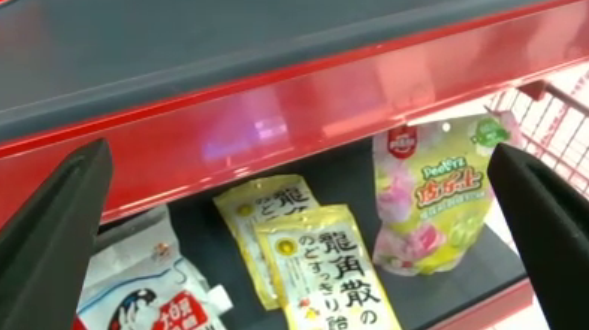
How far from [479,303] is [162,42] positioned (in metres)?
0.529

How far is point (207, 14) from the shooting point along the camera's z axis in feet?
0.776

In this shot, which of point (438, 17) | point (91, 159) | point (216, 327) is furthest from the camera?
point (216, 327)

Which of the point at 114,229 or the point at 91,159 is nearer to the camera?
the point at 91,159

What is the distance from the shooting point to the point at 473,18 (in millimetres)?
242

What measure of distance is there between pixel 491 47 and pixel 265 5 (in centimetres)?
11.3

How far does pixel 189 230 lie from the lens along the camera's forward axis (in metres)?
0.646

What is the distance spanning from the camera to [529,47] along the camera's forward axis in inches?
10.26

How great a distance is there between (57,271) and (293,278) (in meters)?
0.499

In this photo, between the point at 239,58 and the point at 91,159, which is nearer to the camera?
the point at 91,159

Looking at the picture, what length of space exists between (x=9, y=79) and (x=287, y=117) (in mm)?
116

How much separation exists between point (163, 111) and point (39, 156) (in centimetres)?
4.8

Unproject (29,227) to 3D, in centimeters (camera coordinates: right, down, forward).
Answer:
(-5.3, 1.2, 9.4)

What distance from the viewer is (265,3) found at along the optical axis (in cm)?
24.5

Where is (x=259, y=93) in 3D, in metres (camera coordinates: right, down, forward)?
(-0.015, -0.029, 0.202)

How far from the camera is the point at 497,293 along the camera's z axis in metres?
0.616

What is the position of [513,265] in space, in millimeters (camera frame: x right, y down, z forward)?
(277, 129, 641)

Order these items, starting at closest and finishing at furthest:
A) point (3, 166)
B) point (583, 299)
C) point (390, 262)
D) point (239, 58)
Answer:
point (583, 299), point (3, 166), point (239, 58), point (390, 262)

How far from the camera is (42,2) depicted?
0.249 meters

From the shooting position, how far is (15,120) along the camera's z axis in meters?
0.173

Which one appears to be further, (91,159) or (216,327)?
(216,327)

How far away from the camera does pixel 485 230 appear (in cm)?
67.7

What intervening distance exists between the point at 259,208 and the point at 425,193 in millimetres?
219
